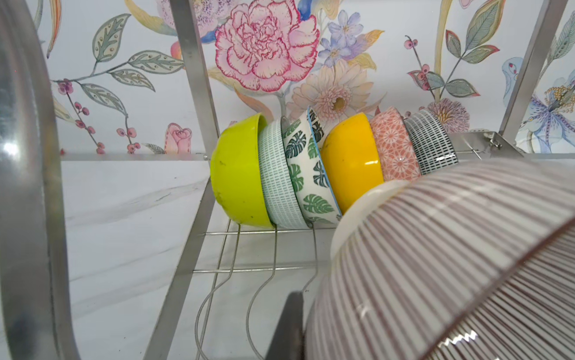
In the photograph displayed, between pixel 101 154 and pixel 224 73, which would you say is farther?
pixel 101 154

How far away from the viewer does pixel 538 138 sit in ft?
1.536

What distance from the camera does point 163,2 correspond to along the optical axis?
41.1cm

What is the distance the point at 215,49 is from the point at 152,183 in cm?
20.5

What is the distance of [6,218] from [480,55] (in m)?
0.526

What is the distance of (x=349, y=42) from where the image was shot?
1.367ft

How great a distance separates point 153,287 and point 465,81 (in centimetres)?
49.2

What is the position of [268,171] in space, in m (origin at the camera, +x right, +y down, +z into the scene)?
(-0.016, -0.008, 0.265)

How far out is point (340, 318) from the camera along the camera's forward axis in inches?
2.59

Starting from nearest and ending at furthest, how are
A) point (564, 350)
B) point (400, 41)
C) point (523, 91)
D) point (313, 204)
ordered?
point (564, 350) < point (313, 204) < point (523, 91) < point (400, 41)

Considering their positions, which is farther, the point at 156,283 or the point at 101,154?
the point at 101,154

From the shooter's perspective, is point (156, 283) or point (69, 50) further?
point (69, 50)

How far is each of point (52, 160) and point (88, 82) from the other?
17.31 inches

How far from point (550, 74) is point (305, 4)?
0.395 meters

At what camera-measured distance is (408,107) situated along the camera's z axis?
0.462 meters

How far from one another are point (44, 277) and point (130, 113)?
0.439 metres

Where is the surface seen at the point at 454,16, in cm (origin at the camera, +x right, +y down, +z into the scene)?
(24.1, -22.0, 38.1)

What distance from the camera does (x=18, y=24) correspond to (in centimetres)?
11.6

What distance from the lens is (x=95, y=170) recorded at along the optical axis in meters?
0.489

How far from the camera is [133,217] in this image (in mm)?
402

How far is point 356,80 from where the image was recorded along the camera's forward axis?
446 millimetres

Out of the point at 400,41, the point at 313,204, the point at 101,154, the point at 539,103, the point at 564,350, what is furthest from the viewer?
the point at 101,154

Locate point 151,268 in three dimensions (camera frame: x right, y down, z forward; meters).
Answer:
(-0.141, 0.084, 0.341)
